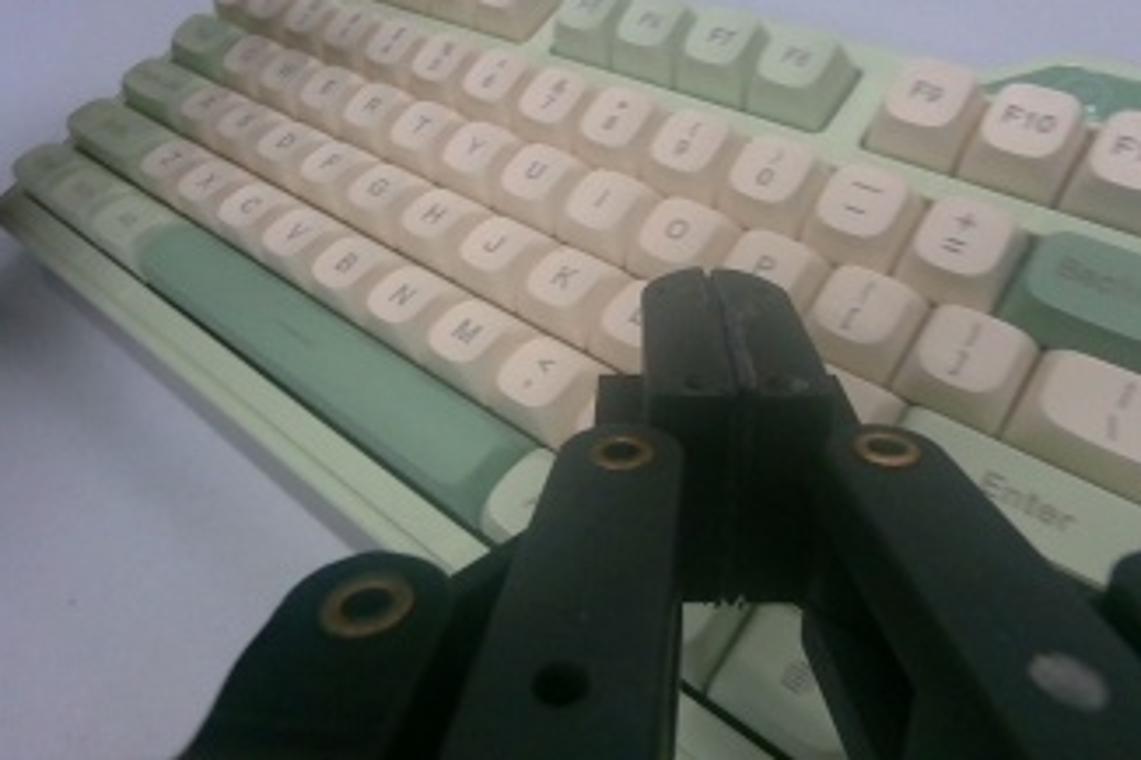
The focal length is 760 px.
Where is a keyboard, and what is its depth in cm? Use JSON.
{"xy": [369, 204], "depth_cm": 16.9}
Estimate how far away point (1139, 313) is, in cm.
11.4
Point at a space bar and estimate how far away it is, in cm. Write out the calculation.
Pixel: (428, 436)
Endpoints: (303, 401), (351, 328)
Size in pixels = √((351 - 303)² + (401 - 328)²) = 87 px
Physical size ≈ 1.7 cm
Depth = focal length · physical size / size in pixels = 760 · 1.7 / 87 = 14.9 cm
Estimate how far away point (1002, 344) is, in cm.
11.9
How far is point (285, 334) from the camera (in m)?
0.156
